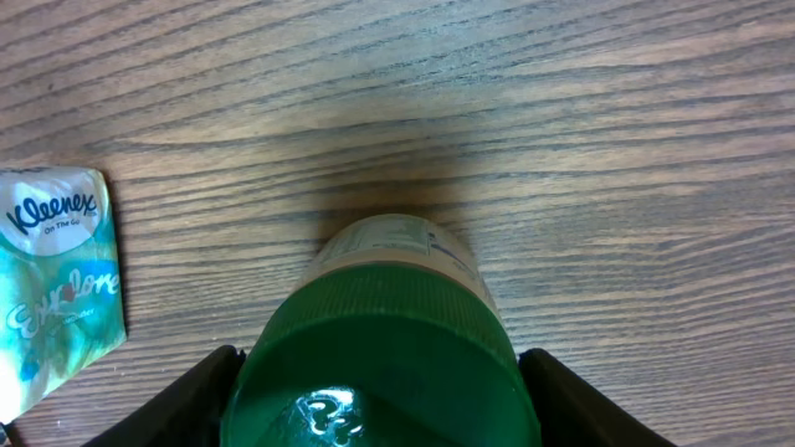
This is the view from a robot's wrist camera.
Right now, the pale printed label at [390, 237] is 4 centimetres from the gripper tips.
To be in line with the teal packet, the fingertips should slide 11 centimetres to the left.
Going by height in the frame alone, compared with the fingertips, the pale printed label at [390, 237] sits higher.
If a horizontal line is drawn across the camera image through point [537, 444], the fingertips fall above it.
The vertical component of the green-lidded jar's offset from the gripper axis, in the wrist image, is 2 centimetres up.
